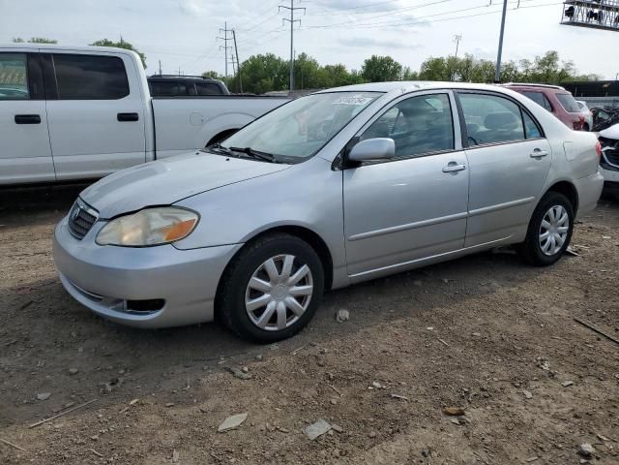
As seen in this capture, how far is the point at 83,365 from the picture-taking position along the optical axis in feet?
9.96

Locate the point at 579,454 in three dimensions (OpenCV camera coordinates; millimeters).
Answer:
(1248, 1025, 2383)

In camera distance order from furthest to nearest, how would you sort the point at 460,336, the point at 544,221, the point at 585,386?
the point at 544,221 → the point at 460,336 → the point at 585,386

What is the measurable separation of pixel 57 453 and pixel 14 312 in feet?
5.50

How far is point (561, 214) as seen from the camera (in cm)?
474

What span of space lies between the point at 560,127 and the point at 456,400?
3131 mm

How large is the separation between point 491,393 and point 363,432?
81cm

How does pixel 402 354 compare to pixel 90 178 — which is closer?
pixel 402 354

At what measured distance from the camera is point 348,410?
266 centimetres

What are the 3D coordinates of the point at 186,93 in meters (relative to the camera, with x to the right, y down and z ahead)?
(-2.83, -3.18, 11.84)

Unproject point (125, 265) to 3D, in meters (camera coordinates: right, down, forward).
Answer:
(-1.01, 0.18, 2.82)

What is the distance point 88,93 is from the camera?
20.9 feet

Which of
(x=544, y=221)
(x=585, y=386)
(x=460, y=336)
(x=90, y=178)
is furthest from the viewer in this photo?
(x=90, y=178)

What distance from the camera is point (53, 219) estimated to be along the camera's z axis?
6.26 meters

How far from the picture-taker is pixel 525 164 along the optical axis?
4.37m

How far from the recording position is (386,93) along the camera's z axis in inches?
150

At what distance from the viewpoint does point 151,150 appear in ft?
22.2

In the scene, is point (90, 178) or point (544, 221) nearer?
point (544, 221)

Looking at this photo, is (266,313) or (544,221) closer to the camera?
(266,313)

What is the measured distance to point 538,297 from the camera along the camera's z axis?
4.12m

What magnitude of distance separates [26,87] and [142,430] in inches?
199

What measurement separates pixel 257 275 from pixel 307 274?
0.34m

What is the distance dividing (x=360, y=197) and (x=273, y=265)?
0.79 meters
